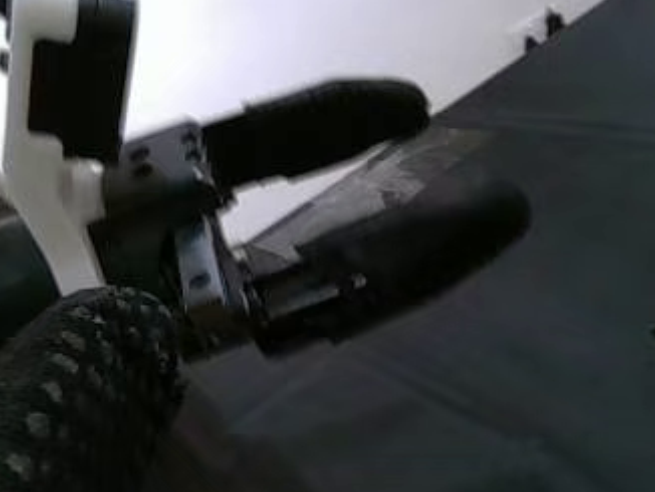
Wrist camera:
[request] So how far is pixel 579,468 from pixel 577,129, in cm? Reply in plain English.
[reply] Measured in 3D, the distance from pixel 579,468 to pixel 577,129 is 26.4 cm.
[request] So how far is pixel 274,446 from pixel 583,438, in cm? Reply in plain English.
[reply] Measured in 3D, the distance from pixel 274,446 to pixel 583,438 is 11.7 cm.
[request] So how far is pixel 57,183 from pixel 133,181, in cm? Reply in plain English.
[reply] Measured in 3D, the distance from pixel 57,183 to pixel 133,181 is 2.6 cm.
[request] how far away is pixel 529,408 from the camera in this shot
In cm, please. Reply in plain English.
[reply] From the viewpoint of this photo, pixel 529,408 is 27.1 cm away.
[request] Range to pixel 57,183, in cm? Reply in plain English.
[reply] Pixel 57,183 lies at roughly 18.4 cm from the camera.
